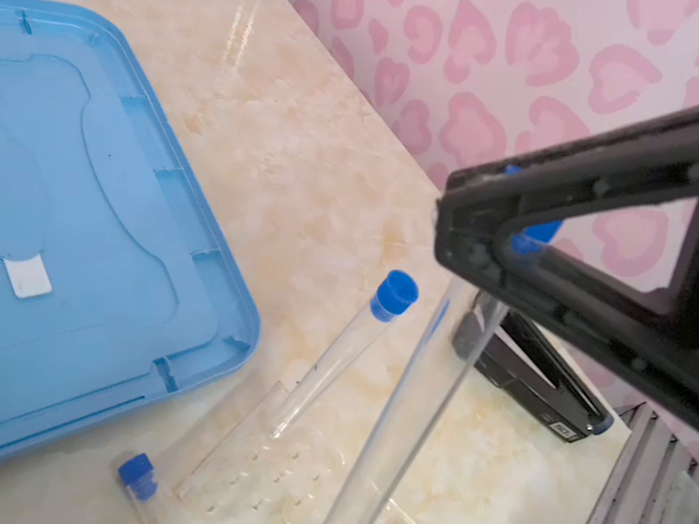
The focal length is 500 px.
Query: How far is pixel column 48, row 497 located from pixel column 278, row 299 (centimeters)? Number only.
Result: 18.5
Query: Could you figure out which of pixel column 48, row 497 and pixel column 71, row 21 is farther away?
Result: pixel column 71, row 21
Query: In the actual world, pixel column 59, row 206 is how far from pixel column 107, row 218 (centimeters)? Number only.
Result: 2.9
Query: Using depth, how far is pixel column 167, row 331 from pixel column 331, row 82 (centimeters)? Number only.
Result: 37.5
